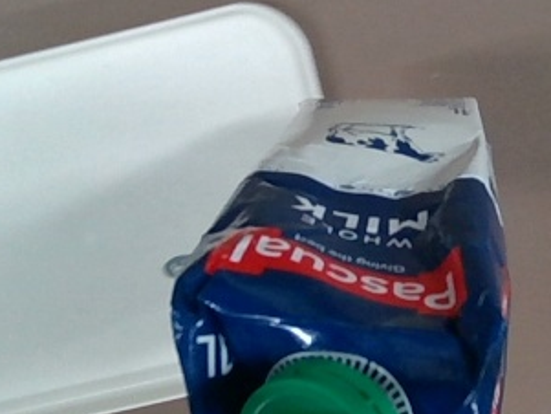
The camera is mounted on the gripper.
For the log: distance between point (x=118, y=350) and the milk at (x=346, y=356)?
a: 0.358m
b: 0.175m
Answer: a
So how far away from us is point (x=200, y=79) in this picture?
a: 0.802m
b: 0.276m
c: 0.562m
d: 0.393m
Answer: d
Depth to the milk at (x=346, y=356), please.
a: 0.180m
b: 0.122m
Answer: b
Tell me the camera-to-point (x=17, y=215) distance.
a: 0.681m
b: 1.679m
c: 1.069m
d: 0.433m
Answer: d
